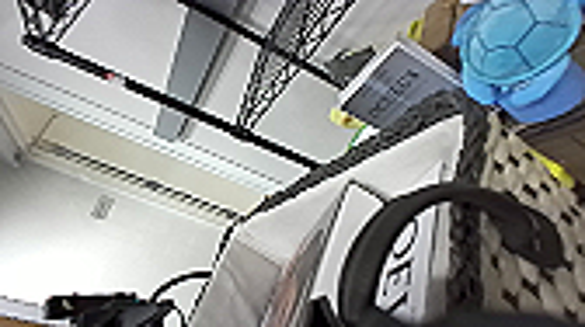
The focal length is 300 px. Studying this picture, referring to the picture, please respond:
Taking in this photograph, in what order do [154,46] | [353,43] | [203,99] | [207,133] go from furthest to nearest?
[207,133] > [203,99] > [154,46] > [353,43]

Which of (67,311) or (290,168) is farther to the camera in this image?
(290,168)

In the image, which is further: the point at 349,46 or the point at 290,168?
the point at 290,168

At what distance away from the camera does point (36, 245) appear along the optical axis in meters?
2.384

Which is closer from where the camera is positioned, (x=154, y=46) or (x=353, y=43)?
(x=353, y=43)

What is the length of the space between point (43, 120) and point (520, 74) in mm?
3069

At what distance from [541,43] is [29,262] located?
3153 mm

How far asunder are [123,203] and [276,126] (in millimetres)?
2011

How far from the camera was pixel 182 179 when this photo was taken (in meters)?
2.951

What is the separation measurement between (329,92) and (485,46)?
0.715 m

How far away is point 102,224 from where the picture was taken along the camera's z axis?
263.1 cm

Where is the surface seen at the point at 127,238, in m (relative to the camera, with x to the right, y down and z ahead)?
(-1.392, 0.640, 2.692)

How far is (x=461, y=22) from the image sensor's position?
1.785 ft

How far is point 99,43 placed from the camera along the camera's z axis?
115.8 centimetres

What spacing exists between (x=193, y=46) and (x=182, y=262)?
7.704 ft

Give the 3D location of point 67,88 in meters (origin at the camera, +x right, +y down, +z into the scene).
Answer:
(-1.061, -0.382, 1.485)

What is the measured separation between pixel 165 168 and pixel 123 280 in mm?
1028

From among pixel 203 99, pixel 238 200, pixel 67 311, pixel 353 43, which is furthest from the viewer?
pixel 238 200

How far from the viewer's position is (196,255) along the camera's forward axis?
2.942 m

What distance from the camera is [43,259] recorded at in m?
2.383

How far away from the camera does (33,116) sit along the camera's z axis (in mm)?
2274

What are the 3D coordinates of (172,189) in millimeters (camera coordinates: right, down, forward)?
(-1062, 222, 2894)

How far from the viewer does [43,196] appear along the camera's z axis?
2486mm
